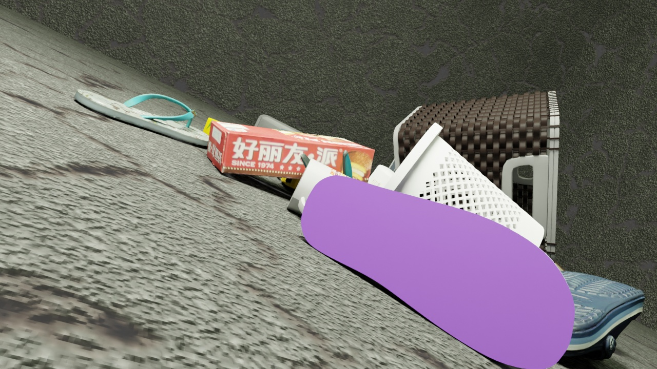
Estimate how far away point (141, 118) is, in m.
0.719
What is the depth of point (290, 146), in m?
0.697
